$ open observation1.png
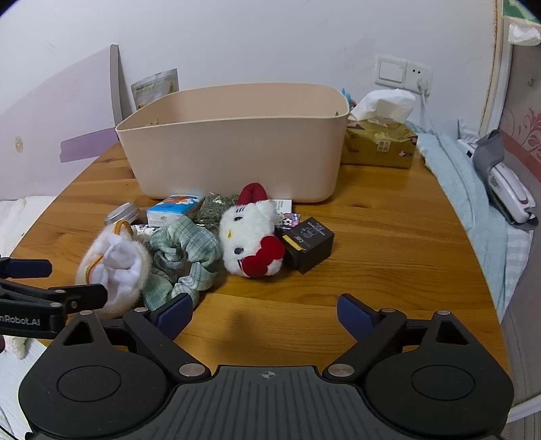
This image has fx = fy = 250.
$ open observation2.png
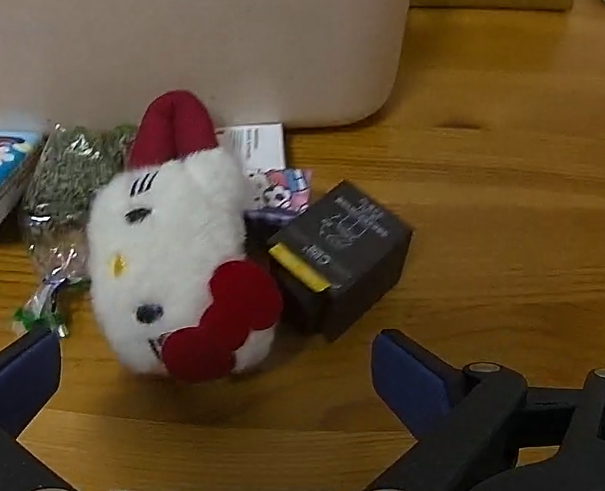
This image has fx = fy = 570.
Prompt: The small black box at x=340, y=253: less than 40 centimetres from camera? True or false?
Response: True

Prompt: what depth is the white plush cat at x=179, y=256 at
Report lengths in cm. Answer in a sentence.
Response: Along the camera's viewing axis, the white plush cat at x=179, y=256 is 15.9 centimetres out.

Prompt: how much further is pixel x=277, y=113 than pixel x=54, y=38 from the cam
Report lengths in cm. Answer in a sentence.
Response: Seen from the camera, pixel x=277, y=113 lies further off than pixel x=54, y=38 by about 4.7 centimetres.

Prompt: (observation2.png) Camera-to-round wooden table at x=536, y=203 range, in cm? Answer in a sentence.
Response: In camera coordinates, the round wooden table at x=536, y=203 has a depth of 23.8 centimetres.

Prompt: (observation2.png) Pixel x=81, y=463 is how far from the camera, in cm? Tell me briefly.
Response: Pixel x=81, y=463 appears at a camera distance of 16.9 centimetres.

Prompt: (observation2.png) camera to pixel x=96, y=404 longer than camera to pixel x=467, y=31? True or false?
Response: False

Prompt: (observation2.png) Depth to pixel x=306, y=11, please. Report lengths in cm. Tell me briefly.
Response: The z-distance from the camera to pixel x=306, y=11 is 19.5 centimetres.

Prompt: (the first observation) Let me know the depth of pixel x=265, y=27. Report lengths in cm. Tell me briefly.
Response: The depth of pixel x=265, y=27 is 49.2 centimetres.

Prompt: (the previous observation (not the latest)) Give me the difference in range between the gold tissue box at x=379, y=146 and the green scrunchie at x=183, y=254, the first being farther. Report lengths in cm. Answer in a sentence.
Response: The gold tissue box at x=379, y=146 is more remote from the camera than the green scrunchie at x=183, y=254 by 12.3 centimetres.

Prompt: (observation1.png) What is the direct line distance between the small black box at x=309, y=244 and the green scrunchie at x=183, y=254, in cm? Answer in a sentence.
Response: Measured in 3D, the distance from the small black box at x=309, y=244 to the green scrunchie at x=183, y=254 is 11.5 centimetres.

